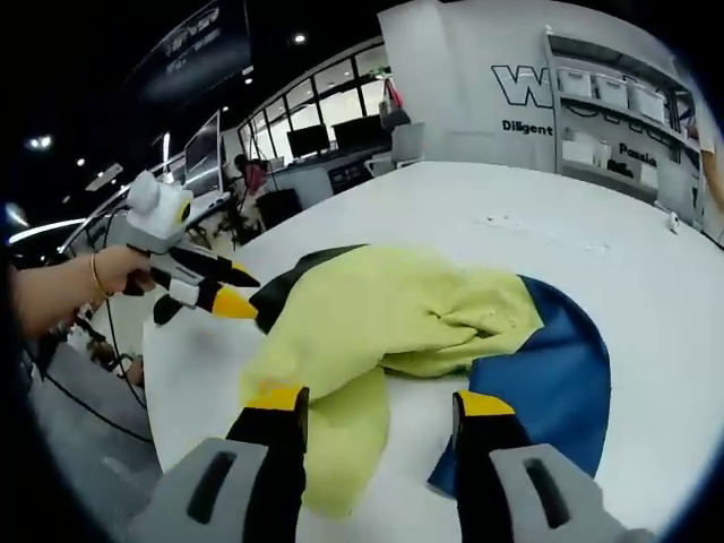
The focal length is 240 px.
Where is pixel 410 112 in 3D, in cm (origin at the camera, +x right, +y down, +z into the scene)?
(36.5, -180.4, 203.8)

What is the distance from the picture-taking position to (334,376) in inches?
6.09

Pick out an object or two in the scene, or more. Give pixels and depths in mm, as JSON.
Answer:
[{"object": "black-and-blue template", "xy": [549, 379], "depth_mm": 129}]

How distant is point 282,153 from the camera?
448.3 centimetres

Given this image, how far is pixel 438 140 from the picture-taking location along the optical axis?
2.109 metres

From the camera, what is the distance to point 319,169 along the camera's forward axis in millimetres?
1922

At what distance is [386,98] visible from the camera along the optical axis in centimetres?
195.2

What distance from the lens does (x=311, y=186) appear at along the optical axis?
2.087 meters

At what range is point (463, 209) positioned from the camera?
0.445m

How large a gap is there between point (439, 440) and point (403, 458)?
0.028 meters

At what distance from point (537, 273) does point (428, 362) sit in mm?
194

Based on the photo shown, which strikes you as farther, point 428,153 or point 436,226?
point 428,153

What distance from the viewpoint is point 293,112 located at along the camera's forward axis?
3677 millimetres

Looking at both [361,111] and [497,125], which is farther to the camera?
[361,111]

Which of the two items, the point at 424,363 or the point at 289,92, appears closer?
the point at 424,363

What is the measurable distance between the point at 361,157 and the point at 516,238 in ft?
7.054

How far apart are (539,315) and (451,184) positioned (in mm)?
522

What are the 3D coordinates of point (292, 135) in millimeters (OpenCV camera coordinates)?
(-951, -1695, 2234)
